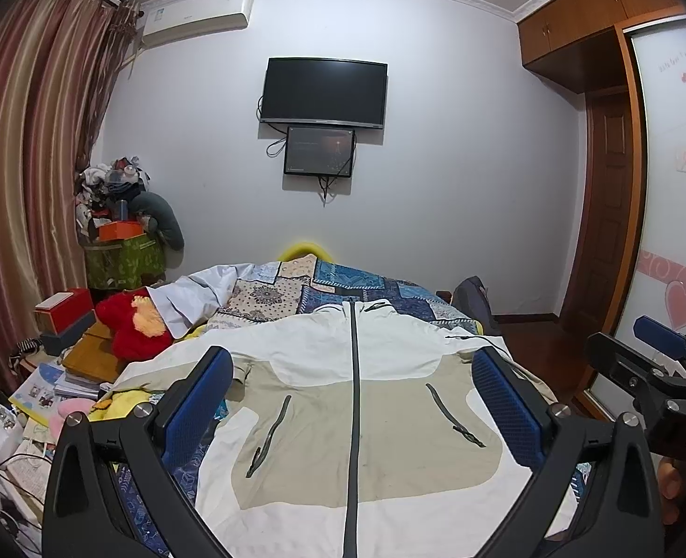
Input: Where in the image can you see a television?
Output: x=324, y=92
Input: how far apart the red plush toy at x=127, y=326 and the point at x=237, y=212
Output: I get 123.3 centimetres.
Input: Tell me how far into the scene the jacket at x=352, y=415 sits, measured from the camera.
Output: Its depth is about 44.7 centimetres.
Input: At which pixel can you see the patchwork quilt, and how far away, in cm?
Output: x=361, y=279, 104.2 centimetres
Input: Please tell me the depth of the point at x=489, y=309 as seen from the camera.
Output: Depth: 170.9 centimetres.
